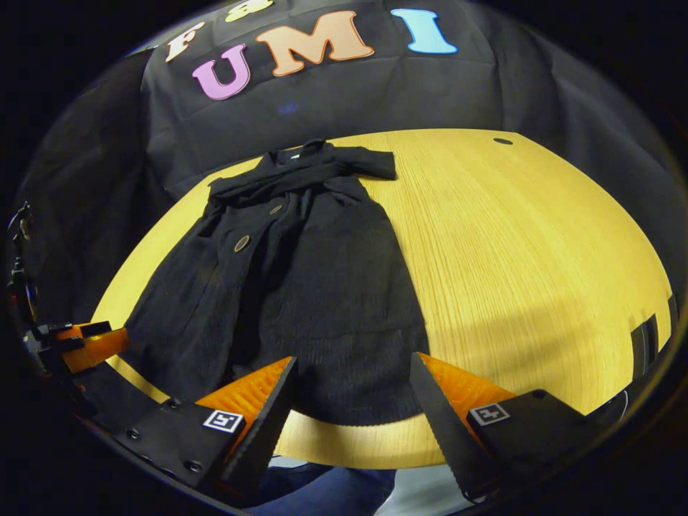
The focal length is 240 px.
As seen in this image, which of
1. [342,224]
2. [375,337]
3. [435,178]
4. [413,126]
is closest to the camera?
[375,337]

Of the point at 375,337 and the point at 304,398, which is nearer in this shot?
the point at 304,398

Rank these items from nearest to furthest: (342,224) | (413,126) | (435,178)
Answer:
1. (342,224)
2. (435,178)
3. (413,126)

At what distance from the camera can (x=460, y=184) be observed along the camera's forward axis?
1.029 feet

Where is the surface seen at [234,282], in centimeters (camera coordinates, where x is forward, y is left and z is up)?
(20.1, 10.1, -2.4)

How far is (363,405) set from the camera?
12.9 centimetres

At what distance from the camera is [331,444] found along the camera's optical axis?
0.111 metres

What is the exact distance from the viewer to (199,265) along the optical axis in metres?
0.283

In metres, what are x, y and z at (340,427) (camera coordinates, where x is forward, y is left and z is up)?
(0.121, 0.003, -0.129)

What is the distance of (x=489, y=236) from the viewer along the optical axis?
22.3 centimetres

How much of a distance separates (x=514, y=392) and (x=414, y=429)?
0.259 feet

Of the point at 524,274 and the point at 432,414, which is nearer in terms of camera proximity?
the point at 432,414

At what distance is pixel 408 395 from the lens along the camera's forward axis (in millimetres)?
129

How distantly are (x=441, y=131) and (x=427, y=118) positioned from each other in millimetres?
149

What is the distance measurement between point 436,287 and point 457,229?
0.095 metres

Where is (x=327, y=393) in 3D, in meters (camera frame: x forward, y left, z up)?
(0.137, 0.011, -0.104)

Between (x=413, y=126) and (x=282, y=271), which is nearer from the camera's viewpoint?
(x=282, y=271)

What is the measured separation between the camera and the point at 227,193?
0.372 m

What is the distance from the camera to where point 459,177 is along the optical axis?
1.090 ft

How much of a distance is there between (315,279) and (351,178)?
0.670 ft

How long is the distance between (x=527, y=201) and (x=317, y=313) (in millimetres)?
337

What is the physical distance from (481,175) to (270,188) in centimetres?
35.3

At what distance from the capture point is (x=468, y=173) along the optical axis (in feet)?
1.125
